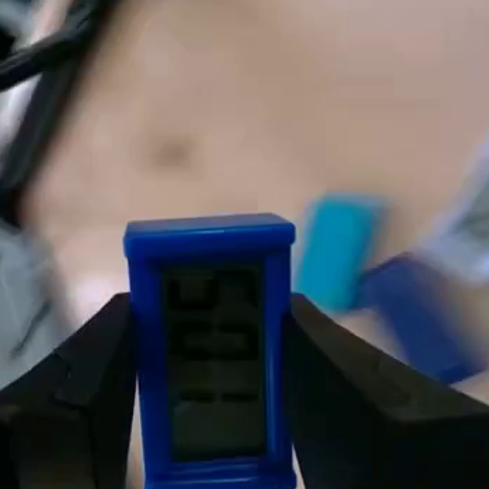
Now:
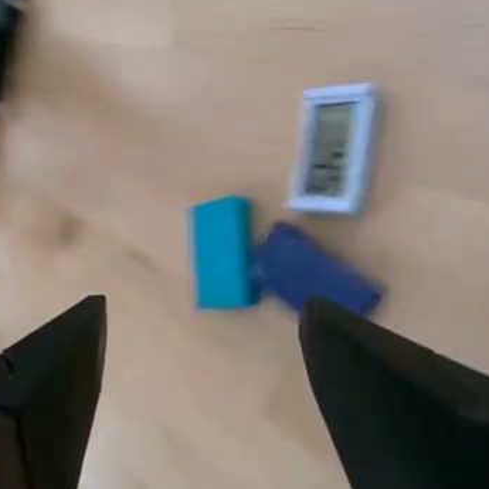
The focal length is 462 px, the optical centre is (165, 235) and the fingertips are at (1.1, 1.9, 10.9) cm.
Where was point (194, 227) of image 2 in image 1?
[312, 225]
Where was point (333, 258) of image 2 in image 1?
[444, 316]
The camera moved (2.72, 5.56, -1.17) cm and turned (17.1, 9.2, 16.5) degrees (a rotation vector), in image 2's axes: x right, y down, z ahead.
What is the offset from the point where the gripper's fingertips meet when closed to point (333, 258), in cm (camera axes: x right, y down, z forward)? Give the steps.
In image 1: (444, 316)
Lens distortion: small
Without the rotation = (444, 316) rotated by (-17.1, -9.2, -16.5) degrees = (398, 380)
Shift in y = 380 - 258 = 122 px
Pixels from centre = 380 - 235 = 145 px
Depth = (focal length · move down - pixels from centre · move ahead) / shift = (462 · 5.56 - 145 · (-1.17)) / 122 = (2568.72 - (-169.65)) / 122 = 2738.37 / 122 = 22.4 cm
Right of the camera = (x - centre x) · depth / focal length = (333 - 165) · 22.4 / 462 = 8.1 cm
Down from the camera = (y - centre y) · depth / focal length = (258 - 235) · 22.4 / 462 = 1.1 cm
Offset = (right, down, depth) - fingertips = (8.1, 1.1, 22.4) - (1.1, 1.9, 10.9) = (7.0, -0.8, 11.5) cm
Is that point where the fingertips would close? no
